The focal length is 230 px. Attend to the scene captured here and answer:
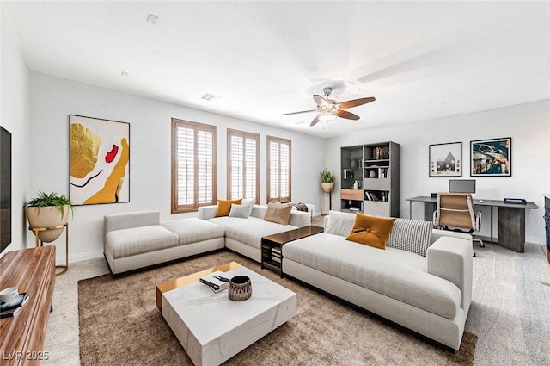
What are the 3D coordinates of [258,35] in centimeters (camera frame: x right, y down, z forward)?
(-17, -153, 236)

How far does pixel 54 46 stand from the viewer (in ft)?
8.48

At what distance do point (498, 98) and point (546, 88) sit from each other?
0.58 metres

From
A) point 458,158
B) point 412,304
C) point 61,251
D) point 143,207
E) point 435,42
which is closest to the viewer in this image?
point 412,304

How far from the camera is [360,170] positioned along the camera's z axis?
738 centimetres

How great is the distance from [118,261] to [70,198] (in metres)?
1.53

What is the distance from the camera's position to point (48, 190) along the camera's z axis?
333 cm

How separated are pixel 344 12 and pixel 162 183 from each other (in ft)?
13.2

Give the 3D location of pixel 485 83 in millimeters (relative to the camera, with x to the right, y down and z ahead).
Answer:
(3267, -1537, 3525)

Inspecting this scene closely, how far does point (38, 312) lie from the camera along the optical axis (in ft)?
4.09

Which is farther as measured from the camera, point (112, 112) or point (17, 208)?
point (112, 112)

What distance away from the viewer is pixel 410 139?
6121 mm

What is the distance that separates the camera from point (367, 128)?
6.64 metres

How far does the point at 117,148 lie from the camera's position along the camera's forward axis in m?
3.91

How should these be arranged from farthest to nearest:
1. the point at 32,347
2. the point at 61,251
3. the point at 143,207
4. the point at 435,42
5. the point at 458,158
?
the point at 458,158 > the point at 143,207 > the point at 61,251 > the point at 435,42 > the point at 32,347

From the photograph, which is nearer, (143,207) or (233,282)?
(233,282)

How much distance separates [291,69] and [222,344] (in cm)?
307

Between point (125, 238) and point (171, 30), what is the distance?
259 cm

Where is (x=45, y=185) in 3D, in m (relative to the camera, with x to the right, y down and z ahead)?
(-3.35, 0.04, 3.31)

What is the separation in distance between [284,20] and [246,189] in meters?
4.19

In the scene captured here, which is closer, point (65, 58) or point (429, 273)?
point (429, 273)

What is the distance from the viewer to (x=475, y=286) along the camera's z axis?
272 centimetres

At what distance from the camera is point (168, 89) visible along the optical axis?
379 centimetres
